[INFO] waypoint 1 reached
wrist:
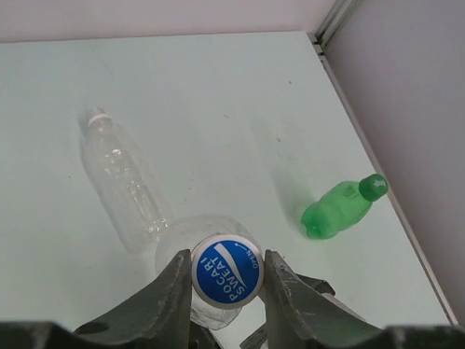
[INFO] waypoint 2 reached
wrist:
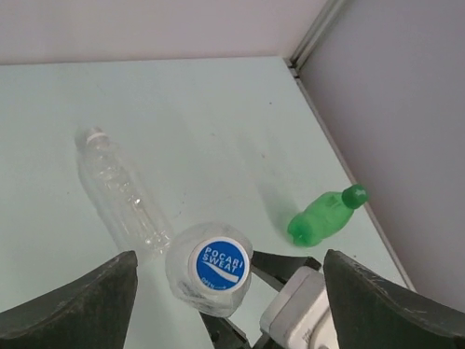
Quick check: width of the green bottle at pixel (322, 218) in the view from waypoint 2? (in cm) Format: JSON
{"value_cm": 5.8}
